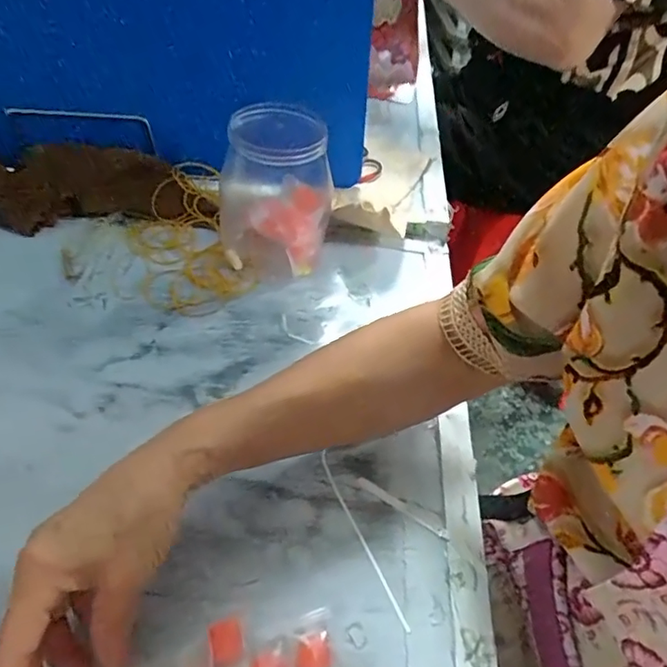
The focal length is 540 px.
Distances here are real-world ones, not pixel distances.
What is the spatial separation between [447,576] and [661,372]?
18.7 centimetres

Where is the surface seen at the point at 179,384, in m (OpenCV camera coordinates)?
(-0.123, 0.041, 0.433)

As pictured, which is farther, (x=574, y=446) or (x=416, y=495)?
(x=416, y=495)

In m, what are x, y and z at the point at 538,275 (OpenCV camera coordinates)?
(0.107, -0.030, 0.281)

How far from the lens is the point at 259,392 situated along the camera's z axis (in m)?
0.332

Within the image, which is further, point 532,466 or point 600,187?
point 532,466

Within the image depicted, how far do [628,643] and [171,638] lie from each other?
0.248 m

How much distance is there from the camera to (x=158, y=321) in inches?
18.58

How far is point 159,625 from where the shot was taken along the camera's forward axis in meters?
0.325

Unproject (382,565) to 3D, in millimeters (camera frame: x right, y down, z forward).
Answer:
(32, 152, 352)

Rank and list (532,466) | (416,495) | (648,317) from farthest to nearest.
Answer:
1. (532,466)
2. (416,495)
3. (648,317)

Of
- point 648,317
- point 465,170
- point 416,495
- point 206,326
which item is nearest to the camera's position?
point 648,317

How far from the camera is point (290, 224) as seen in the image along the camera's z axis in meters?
0.482

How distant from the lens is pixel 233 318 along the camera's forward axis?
1.558 ft

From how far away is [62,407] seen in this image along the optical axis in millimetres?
422

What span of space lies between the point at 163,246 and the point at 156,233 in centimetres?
2.3

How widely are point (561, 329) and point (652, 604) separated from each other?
133 millimetres

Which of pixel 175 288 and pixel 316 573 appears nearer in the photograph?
pixel 316 573

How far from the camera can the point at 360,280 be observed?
1.711 ft

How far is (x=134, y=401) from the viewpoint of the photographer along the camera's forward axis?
422 millimetres

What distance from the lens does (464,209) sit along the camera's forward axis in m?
0.877

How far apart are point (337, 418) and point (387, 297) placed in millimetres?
200

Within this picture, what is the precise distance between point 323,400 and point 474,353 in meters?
0.101
